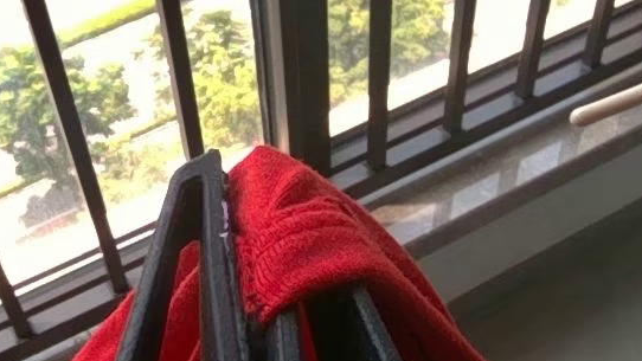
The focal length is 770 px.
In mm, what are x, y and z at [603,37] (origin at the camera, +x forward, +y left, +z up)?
(1277, -417, 215)

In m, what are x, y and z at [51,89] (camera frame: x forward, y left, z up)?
(0.741, 0.269, 0.092)

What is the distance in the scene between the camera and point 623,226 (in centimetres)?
146.3

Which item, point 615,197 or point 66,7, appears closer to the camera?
point 66,7

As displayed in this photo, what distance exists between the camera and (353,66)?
3.471 ft

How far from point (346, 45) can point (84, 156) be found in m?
0.390

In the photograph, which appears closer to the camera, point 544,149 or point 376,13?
point 376,13

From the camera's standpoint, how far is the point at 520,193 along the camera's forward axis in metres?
1.248

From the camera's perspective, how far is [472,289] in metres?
1.298

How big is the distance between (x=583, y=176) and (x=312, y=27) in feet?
2.020

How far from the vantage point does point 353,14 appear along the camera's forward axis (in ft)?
3.276

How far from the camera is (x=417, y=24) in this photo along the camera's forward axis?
108.3 cm

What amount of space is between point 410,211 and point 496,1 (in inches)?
12.64

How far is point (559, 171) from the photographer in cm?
127.0

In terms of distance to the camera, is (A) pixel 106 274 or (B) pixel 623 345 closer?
(A) pixel 106 274

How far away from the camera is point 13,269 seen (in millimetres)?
872

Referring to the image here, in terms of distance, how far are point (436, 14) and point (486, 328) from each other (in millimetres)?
525
